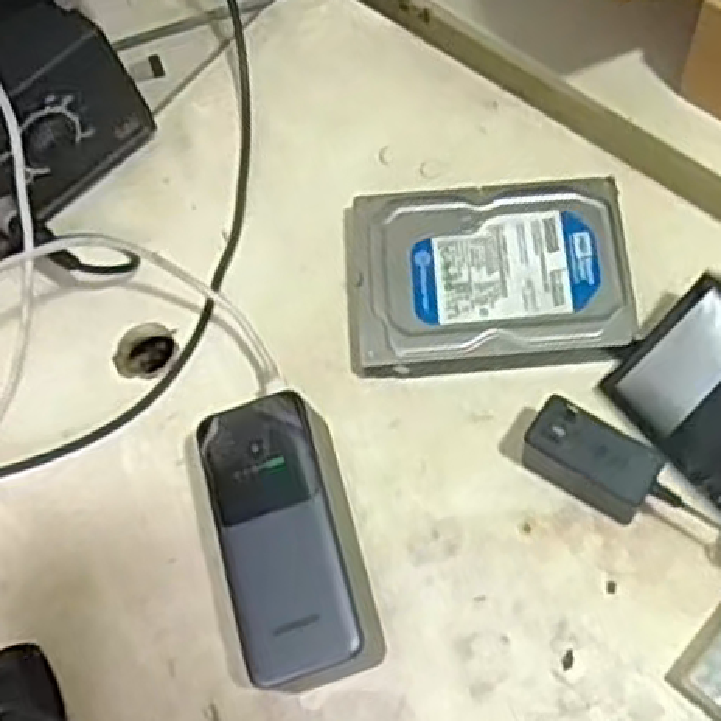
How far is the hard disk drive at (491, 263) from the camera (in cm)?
57.1
